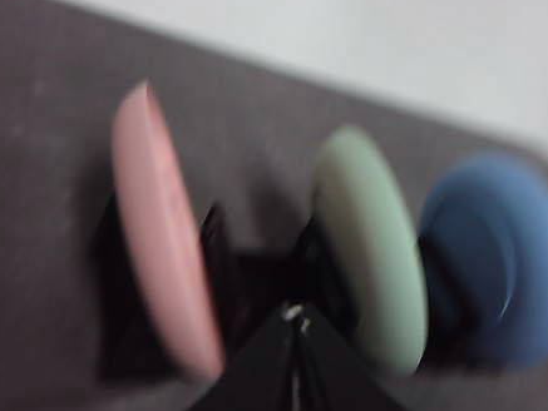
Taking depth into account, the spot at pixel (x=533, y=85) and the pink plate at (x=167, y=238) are 87.9 cm apart.
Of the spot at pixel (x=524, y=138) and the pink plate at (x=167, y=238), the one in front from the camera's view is the pink plate at (x=167, y=238).
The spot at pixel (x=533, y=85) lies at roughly 97.2 cm from the camera.
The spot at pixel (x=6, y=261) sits 41.8 cm from the camera.
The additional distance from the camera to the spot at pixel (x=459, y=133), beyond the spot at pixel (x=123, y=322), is 64.2 cm.
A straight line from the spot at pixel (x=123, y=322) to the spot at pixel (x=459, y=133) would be 79.5 cm long.
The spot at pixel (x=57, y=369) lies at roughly 38.1 cm from the camera.
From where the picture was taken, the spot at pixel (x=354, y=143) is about 40.0 cm away.
